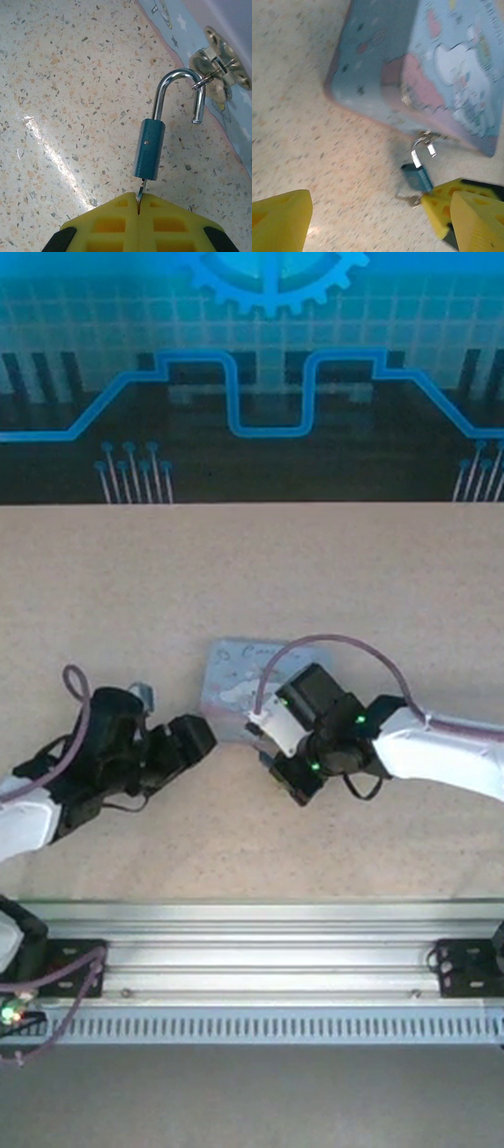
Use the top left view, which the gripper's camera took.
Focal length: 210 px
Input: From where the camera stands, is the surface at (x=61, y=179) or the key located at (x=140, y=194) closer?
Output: the key located at (x=140, y=194)
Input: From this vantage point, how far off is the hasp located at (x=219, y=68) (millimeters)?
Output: around 68 millimeters
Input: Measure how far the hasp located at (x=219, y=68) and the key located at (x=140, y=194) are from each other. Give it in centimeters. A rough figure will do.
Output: around 6 centimeters
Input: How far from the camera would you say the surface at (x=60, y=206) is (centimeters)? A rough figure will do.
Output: around 13 centimeters
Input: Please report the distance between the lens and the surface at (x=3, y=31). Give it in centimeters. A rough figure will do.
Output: around 15 centimeters
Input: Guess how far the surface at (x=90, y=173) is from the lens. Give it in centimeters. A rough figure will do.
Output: around 13 centimeters
